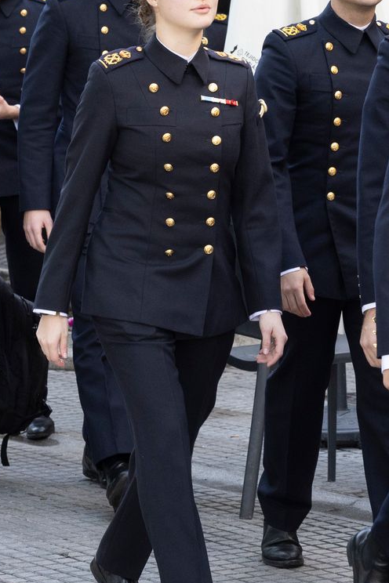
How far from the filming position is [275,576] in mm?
10615

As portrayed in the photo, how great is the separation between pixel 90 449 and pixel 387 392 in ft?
8.32

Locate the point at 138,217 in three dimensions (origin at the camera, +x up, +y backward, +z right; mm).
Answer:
(198, -9040, -150)

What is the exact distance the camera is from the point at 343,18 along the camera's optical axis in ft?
35.0

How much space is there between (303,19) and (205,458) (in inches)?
75.9

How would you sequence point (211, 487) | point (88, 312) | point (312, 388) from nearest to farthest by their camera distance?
point (88, 312) < point (312, 388) < point (211, 487)

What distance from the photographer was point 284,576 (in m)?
10.6

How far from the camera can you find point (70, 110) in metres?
12.6

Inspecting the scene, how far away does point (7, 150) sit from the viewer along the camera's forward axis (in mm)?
14917

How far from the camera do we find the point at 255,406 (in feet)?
39.4

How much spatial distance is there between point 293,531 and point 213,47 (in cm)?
298

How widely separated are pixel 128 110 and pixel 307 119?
166 cm

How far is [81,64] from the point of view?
12.5 metres

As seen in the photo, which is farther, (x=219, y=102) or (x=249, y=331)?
(x=249, y=331)

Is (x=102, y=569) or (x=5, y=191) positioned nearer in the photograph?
(x=102, y=569)

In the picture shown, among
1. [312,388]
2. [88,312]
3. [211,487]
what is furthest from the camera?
[211,487]

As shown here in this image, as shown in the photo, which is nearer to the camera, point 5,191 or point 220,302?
point 220,302

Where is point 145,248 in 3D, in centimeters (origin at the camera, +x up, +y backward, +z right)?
(11, -904, -13)

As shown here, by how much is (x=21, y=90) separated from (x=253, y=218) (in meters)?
4.75

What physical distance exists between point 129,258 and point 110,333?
8.1 inches

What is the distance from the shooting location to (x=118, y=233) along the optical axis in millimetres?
9063

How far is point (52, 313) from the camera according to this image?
912 cm

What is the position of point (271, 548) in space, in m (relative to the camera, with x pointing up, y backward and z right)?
(-0.82, -10.88, 0.25)
